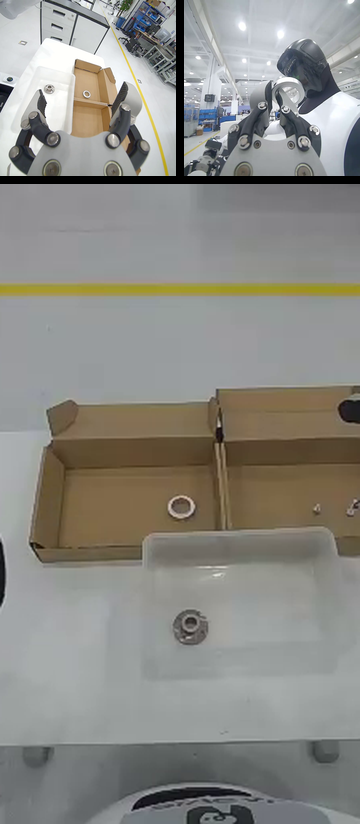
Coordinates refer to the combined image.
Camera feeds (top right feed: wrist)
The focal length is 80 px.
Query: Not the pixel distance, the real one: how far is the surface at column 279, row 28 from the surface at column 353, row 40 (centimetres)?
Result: 486.9
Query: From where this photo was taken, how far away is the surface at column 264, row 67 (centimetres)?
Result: 716.1
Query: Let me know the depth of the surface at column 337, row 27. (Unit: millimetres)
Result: 4098
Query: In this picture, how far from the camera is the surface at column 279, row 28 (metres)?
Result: 4.332
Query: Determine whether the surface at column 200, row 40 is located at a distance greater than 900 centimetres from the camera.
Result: no
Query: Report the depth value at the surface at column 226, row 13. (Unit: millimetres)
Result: 3625
